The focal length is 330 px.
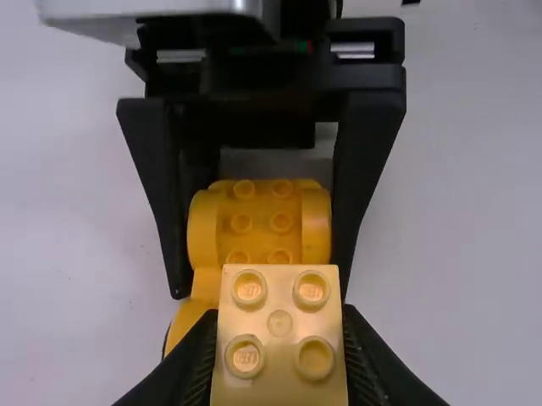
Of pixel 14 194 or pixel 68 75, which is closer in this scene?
pixel 14 194

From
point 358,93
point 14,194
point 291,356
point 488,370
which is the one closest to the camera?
point 291,356

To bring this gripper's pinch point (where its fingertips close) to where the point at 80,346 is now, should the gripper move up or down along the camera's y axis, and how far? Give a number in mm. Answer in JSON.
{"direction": "down", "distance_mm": 25}

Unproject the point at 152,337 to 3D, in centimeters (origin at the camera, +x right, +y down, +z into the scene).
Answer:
(-5.4, 5.6, 14.0)

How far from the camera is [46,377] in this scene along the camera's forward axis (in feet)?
0.440

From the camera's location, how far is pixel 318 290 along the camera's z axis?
0.297 ft

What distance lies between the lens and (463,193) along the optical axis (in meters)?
0.168

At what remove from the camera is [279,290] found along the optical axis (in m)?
0.091

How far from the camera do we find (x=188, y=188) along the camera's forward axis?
0.133 m

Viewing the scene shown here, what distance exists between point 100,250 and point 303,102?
0.121m

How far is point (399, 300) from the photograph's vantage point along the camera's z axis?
0.143m

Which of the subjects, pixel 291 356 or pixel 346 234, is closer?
pixel 291 356

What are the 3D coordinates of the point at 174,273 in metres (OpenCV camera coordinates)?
(-0.040, 0.026, 0.126)

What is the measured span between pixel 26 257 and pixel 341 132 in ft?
0.531

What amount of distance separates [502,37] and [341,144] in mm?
203

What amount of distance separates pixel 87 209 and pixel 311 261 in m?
0.126

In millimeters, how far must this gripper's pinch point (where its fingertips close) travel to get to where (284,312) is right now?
10

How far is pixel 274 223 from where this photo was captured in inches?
4.88

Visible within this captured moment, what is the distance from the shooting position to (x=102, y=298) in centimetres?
15.0

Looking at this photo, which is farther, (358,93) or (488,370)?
(488,370)

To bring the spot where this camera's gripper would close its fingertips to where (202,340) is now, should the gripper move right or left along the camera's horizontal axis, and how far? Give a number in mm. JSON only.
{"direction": "left", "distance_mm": 17}

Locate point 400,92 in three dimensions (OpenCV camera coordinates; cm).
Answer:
(4.0, -3.7, 10.7)

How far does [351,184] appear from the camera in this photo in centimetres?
11.5

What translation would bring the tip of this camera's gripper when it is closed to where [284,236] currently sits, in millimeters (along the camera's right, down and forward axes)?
(2, -23, 28)

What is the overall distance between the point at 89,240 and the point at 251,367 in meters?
0.123

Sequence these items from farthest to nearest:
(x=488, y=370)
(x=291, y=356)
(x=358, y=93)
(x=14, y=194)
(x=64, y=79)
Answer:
(x=64, y=79) > (x=14, y=194) > (x=488, y=370) > (x=358, y=93) > (x=291, y=356)

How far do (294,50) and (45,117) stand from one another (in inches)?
7.25
